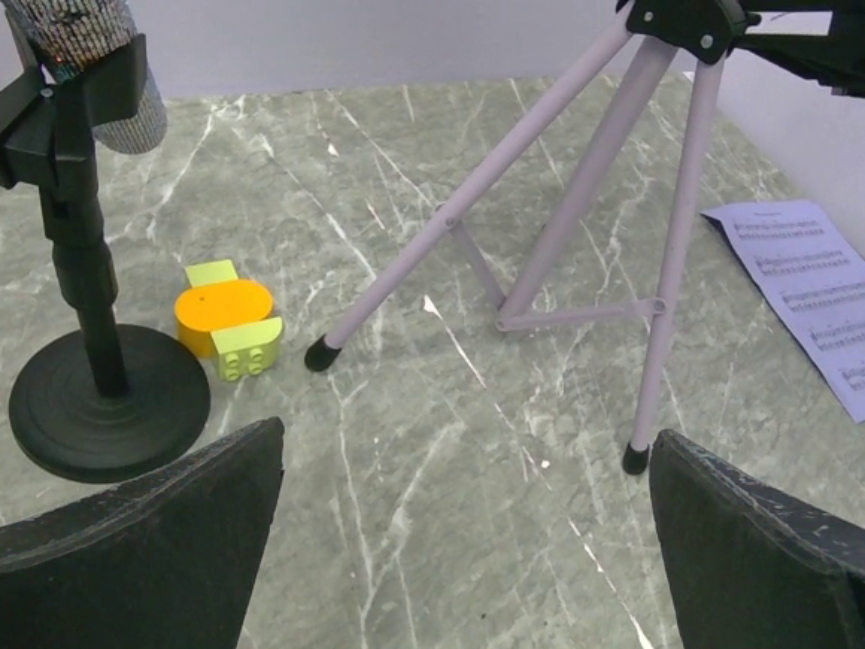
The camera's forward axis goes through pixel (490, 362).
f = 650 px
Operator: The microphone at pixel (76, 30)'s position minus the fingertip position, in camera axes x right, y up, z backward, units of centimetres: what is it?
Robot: (-14.4, 13.7, -8.1)
